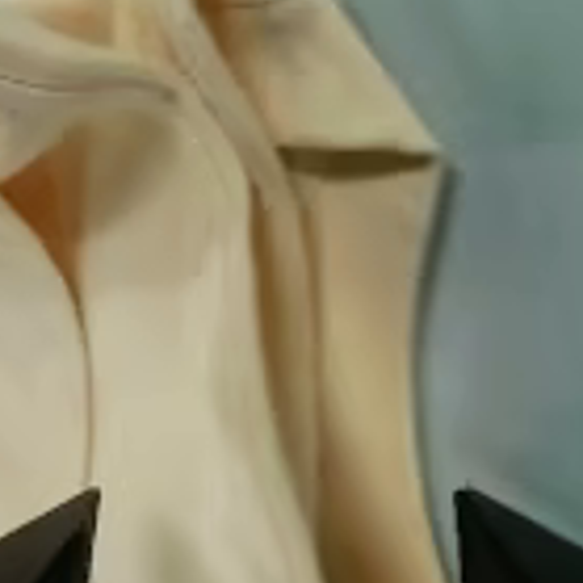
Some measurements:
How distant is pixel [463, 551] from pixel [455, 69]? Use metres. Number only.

0.090

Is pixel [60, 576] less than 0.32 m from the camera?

yes

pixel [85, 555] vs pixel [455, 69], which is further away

pixel [85, 555]

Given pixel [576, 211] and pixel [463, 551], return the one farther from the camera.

pixel [463, 551]

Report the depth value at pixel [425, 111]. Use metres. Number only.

0.156

